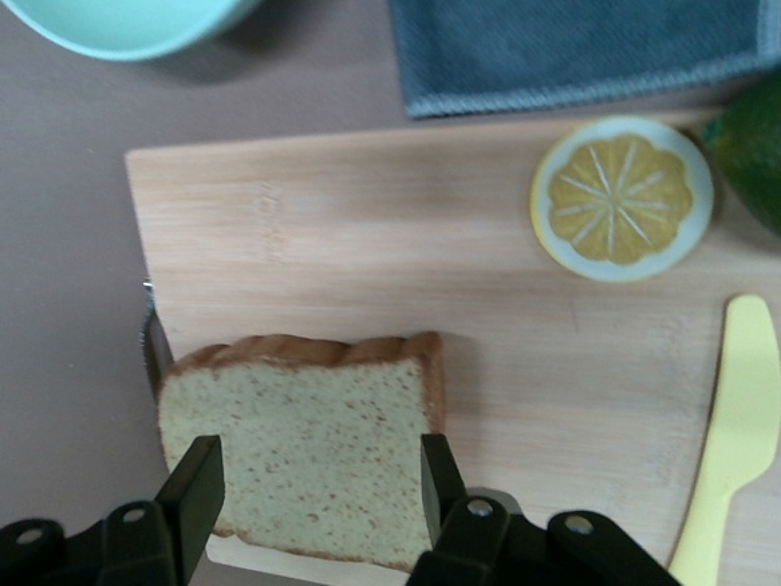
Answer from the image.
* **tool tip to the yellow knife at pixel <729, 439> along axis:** 0.030 m
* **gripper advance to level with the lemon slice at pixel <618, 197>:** 0.025 m
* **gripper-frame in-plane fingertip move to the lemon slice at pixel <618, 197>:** right 0.103 m / up 0.081 m
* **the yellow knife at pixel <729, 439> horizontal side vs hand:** right
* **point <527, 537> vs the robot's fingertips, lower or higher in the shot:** lower
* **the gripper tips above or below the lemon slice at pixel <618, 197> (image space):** below
